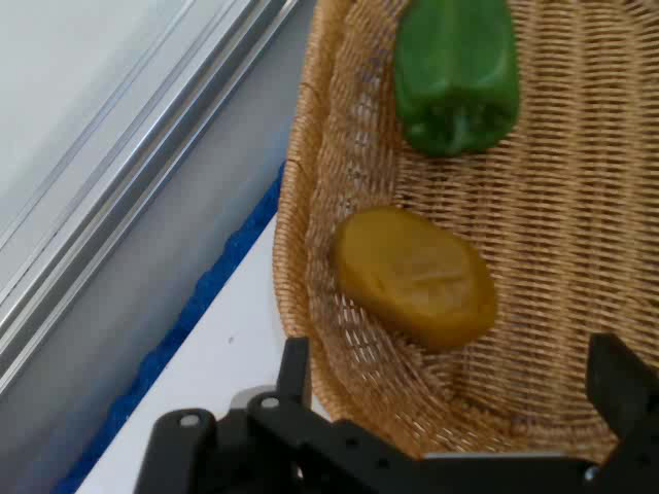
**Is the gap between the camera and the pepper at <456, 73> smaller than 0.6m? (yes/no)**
yes

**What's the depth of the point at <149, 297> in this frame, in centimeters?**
about 65.3cm

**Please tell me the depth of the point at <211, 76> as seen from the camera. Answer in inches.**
about 18.9in

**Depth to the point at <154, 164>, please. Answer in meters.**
about 0.482m

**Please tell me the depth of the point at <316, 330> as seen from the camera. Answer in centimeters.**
about 30.6cm

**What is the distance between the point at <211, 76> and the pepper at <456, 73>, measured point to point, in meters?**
about 0.234m

